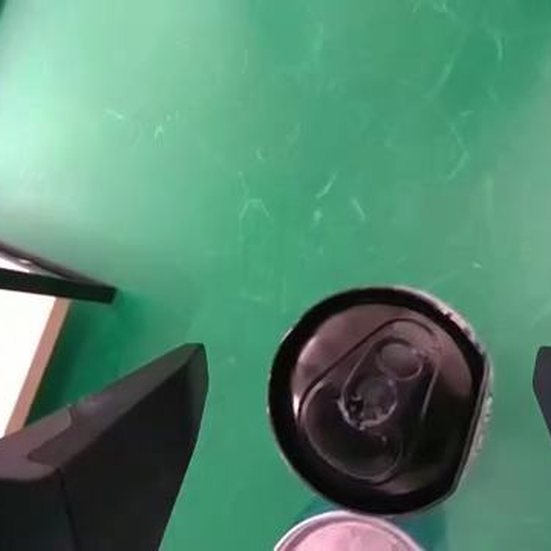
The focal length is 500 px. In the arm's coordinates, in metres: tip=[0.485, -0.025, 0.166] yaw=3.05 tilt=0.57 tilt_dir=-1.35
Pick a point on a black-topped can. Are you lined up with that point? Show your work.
Black-topped can: at (381, 369)
Going straight down, the gripper lands at: (375, 367)
Offset right in the picture ≈ 0.002 m
Offset up in the picture ≈ 0.000 m
Picture right, in the arm's axes = (cos(yaw), sin(yaw)) = (cos(3.05), sin(3.05)) = (-0.996, 0.091)
Picture up, in the arm's axes = (-sin(yaw), cos(yaw)) = (-0.091, -0.996)
Move = offset right × picture right + offset up × picture up = 0.002 × (-0.996, 0.091) + 0.000 × (-0.091, -0.996) = (-0.002, 0.000) m
Goal = tip + move = (0.485, -0.025) + (-0.002, 0.000) = (0.483, -0.025) m
Length of the move = √((-0.002)² + 0.000²) = 0.002 m
Lined up (within 0.02 m)? 0.002 < 0.02, so yes
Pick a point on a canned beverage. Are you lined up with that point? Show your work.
Canned beverage: at (339, 530)
Going straight down, the gripper lands at: (375, 367)
Offset right in the picture ≈ -0.014 m
Offset up in the picture ≈ -0.044 m
Picture right, in the arm's axes = (cos(yaw), sin(yaw)) = (cos(3.05), sin(3.05)) = (-0.996, 0.091)
Picture up, in the arm's axes = (-sin(yaw), cos(yaw)) = (-0.091, -0.996)
Move = offset right × picture right + offset up × picture up = -0.014 × (-0.996, 0.091) + (-0.044) × (-0.091, -0.996) = (0.018, 0.043) m
Goal = tip + move = (0.485, -0.025) + (0.018, 0.043) = (0.503, 0.018) m
Length of the move = √(0.018² + 0.043²) = 0.047 m
Lined up (within 0.02 m)? 0.047 ≥ 0.02, so no
